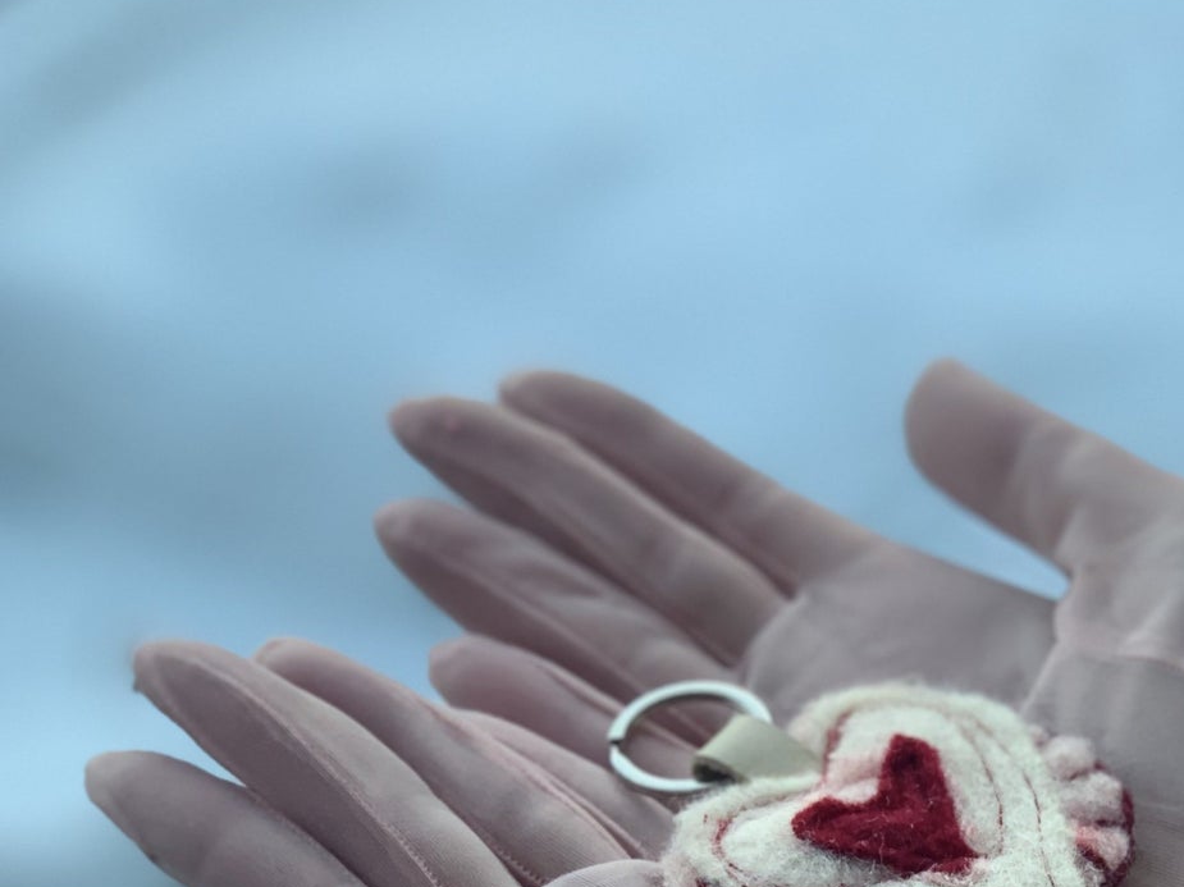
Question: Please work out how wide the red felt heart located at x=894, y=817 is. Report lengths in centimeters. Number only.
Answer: 2.7

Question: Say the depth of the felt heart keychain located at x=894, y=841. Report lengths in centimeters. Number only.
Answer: 63.4

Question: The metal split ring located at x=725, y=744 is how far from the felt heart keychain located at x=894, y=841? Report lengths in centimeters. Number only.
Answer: 5.0

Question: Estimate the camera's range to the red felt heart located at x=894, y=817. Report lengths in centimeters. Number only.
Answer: 63.8

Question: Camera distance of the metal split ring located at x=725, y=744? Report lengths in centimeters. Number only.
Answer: 67.0

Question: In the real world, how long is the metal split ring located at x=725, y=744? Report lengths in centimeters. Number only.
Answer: 3.6

